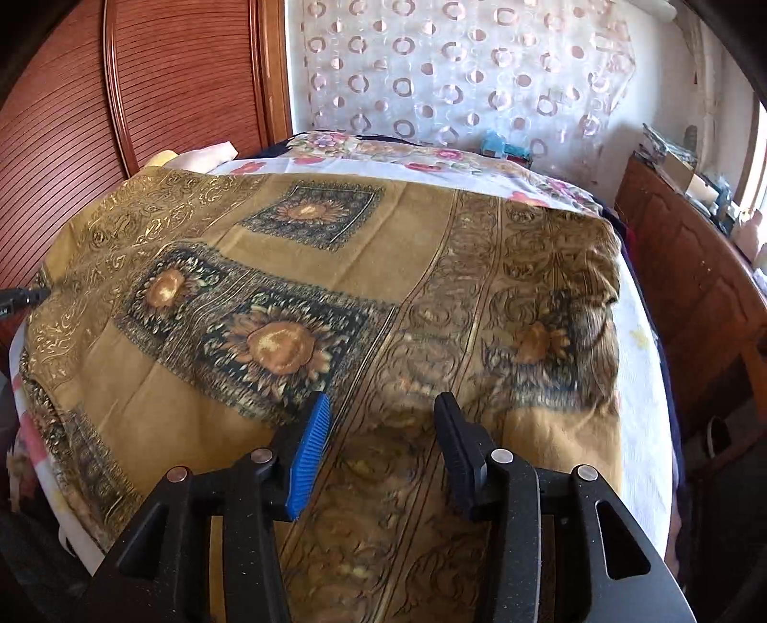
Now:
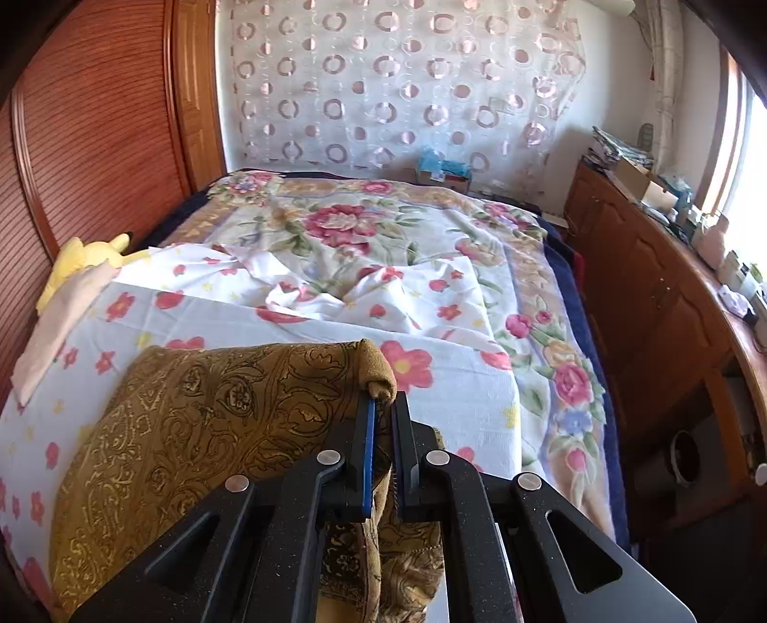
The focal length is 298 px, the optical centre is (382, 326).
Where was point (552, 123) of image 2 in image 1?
[606, 117]
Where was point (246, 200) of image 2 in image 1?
[326, 153]
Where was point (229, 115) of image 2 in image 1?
[298, 86]
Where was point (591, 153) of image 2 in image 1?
[641, 148]
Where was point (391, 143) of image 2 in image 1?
[457, 123]
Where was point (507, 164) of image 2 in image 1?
[564, 152]
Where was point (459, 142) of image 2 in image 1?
[520, 128]
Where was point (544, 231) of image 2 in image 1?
[600, 207]
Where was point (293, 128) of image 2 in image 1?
[363, 102]
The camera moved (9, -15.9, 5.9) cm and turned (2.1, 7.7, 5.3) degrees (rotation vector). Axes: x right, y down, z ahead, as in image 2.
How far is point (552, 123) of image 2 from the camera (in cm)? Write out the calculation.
In image 1: (606, 117)
Lens distortion: too large to triangulate
Estimated depth ≈ 121.2 cm
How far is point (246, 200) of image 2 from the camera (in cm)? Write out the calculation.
In image 1: (326, 153)
Lens distortion: too large to triangulate
Estimated depth ≈ 99.9 cm
